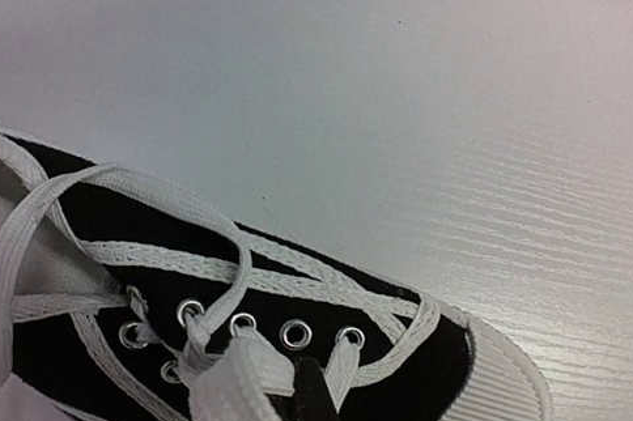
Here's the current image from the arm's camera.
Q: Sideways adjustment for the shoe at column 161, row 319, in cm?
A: From here, 3.2cm to the left.
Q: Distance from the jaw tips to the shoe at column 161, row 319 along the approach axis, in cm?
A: 1.3cm more.
